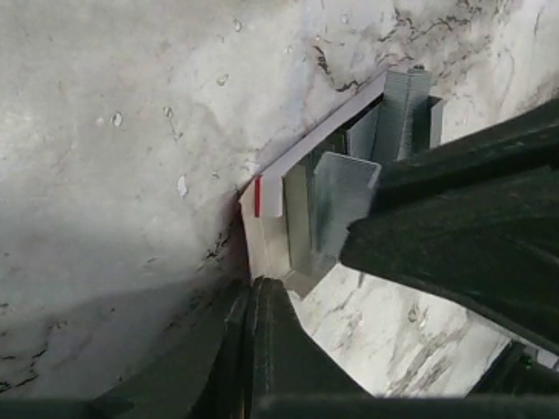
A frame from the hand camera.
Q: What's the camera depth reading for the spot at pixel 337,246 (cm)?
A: 14.4
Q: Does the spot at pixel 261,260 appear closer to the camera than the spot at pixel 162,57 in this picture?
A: no
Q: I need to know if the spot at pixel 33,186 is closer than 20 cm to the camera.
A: yes
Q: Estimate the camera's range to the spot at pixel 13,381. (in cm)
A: 10.8
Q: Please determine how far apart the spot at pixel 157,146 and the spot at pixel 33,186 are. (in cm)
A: 2.7
